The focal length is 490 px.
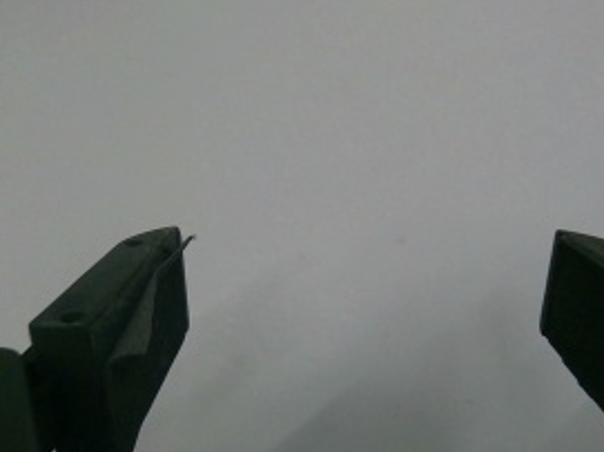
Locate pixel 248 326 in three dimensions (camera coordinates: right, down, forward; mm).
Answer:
(-16, 31, 149)

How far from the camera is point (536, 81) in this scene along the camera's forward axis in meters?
0.199

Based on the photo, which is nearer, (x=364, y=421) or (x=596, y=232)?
(x=364, y=421)

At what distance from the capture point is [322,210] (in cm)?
17.3

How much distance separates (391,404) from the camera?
128 mm

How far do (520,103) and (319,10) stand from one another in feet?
0.405

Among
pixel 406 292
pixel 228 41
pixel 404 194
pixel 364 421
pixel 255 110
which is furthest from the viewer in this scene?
pixel 228 41

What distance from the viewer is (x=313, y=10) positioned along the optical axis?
0.262 meters

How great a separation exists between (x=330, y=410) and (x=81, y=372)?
8.0cm

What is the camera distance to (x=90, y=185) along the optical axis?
0.658 feet

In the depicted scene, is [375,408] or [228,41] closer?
[375,408]

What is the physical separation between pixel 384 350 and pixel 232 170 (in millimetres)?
95

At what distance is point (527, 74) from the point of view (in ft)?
0.664

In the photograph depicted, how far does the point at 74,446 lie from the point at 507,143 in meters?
0.168

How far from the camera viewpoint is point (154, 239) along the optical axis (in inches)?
3.66

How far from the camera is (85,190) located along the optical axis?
200 millimetres

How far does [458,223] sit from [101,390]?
0.413ft

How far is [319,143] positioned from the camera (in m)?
0.195

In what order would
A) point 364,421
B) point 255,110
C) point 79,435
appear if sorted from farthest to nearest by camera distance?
point 255,110
point 364,421
point 79,435

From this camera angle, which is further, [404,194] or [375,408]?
[404,194]

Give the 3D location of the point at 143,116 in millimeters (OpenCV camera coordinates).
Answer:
(-72, -50, 225)

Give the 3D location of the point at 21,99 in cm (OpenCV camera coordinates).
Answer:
(-14.3, -6.5, 25.1)
